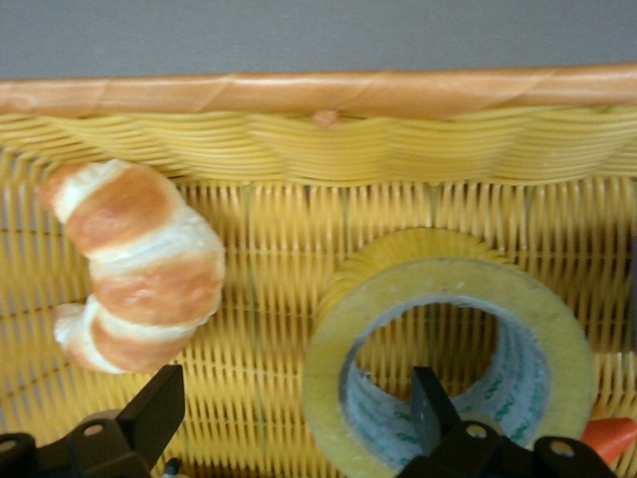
Query: Could you work out the 3D offset from the gripper's fingertips to the orange toy carrot? Three numbers please, in centimeters, along the camera axes: x right, y down, z forward.
Result: (14.5, 2.9, 1.5)
Query: Give the croissant's location relative to the fingertip point as (x, y, z) in centimeters; axes follow the camera with x right, y down, z forward.
Result: (-5.5, -5.8, -1.4)
